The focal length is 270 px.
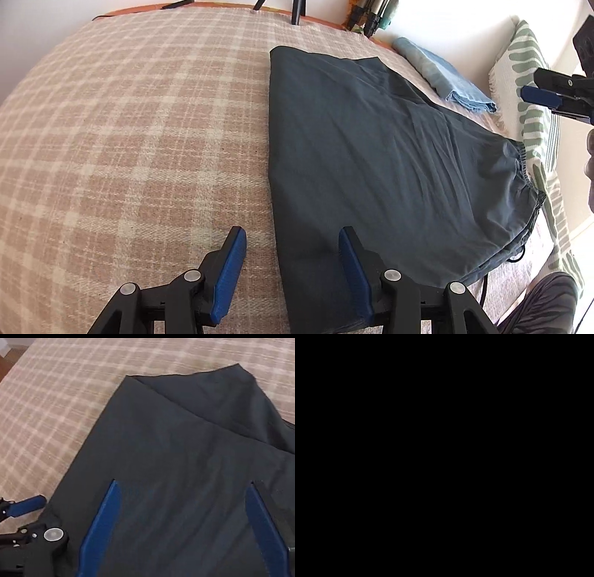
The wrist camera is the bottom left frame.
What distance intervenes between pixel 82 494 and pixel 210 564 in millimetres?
171

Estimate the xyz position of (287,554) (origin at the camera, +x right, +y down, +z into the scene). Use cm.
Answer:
(4.0, 3.1, 7.0)

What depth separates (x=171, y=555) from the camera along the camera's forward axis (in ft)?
0.81

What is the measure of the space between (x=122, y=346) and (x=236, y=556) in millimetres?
377

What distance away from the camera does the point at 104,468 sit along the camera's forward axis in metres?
0.32

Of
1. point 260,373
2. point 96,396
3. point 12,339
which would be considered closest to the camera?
point 260,373

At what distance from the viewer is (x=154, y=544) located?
0.26 meters

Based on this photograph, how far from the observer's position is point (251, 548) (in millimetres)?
220

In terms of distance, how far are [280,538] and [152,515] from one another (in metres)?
0.20

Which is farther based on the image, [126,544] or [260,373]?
[260,373]

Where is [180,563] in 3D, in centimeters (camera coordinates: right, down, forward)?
(2.8, 10.2, 24.1)

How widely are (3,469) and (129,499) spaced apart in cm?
27.4

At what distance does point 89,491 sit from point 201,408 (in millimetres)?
165

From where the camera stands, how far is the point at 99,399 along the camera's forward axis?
399 mm

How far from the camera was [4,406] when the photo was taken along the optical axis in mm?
541

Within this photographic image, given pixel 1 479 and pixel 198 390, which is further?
pixel 1 479

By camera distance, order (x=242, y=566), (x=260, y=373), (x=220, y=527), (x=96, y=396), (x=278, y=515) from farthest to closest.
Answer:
(x=96, y=396), (x=260, y=373), (x=220, y=527), (x=242, y=566), (x=278, y=515)

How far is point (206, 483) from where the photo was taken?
26.3cm

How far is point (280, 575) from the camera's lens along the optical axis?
0.07 meters

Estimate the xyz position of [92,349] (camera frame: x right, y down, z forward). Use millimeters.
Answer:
(-111, -206, 482)

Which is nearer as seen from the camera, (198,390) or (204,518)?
(204,518)

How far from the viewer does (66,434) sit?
39.3cm

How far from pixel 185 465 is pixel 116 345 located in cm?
28.5
